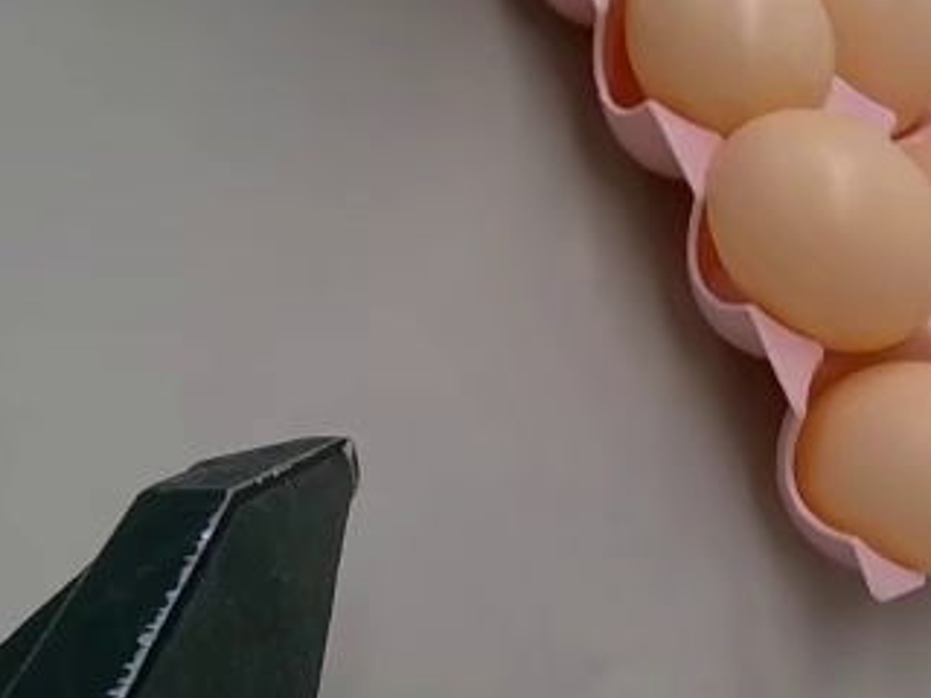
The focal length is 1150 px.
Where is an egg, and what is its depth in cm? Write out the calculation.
Position in the image: (827, 222)
Edge pixels: (767, 309), (891, 143)
Size in the image = √((891 − 767)² + (309 − 143)²) = 207 px
True size ≈ 3.6 cm
Distance from the camera = focal length × true size / size in the image = 1150 × 3.6 / 207 = 20.0 cm
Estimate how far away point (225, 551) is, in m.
0.072
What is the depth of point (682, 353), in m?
0.229
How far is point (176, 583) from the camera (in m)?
0.067
